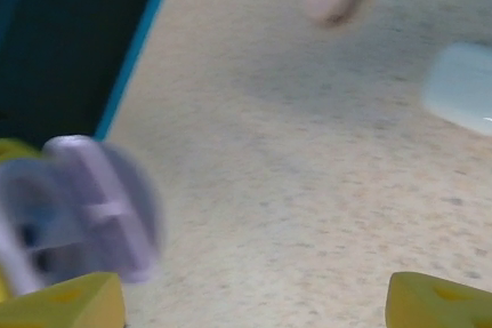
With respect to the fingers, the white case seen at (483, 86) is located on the right.
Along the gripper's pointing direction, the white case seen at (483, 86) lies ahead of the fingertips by 15 centimetres.
